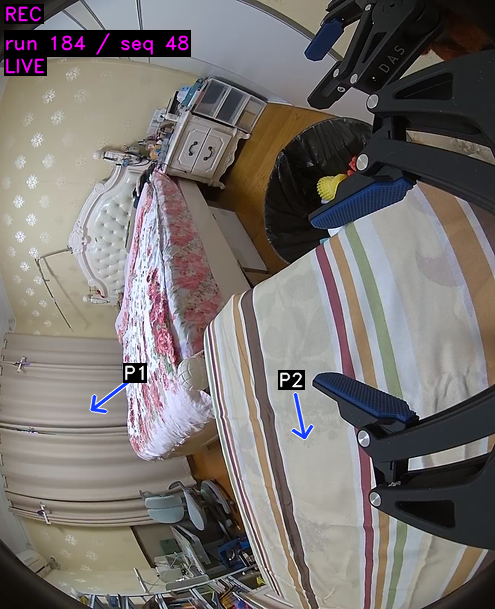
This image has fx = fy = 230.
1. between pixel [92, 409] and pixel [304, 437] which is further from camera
pixel [92, 409]
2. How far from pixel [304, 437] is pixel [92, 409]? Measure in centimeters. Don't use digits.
two hundred ninety-five centimetres
